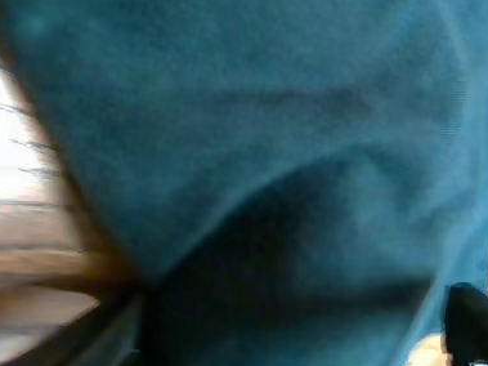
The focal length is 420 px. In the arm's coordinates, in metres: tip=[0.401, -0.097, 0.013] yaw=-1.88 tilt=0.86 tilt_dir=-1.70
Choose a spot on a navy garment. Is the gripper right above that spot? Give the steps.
Navy garment: pixel (278, 65)
Going straight down, the gripper lands at: (304, 297)
Error right in the image ≈ 0.005 m, ignoring height (the point only appears left of the landing spot because of the viewpoint)
Error up in the image ≈ 0.051 m
Image right, in the arm's axes = (cos(yaw), sin(yaw)) = (cos(-1.88), sin(-1.88)) = (-0.304, -0.953)
Image up, in the arm's axes = (-sin(yaw), cos(yaw)) = (0.953, -0.304)
Move = error right × image right + error up × image up = 0.005 × (-0.304, -0.953) + 0.051 × (0.953, -0.304) = (0.047, -0.020) m
Target = tip + move = (0.401, -0.097) + (0.047, -0.020) = (0.448, -0.117) m
Length of the move = √(0.047² + (-0.020)²) = 0.051 m
Lined up (within 0.02 m)? 0.051 ≥ 0.02, so no
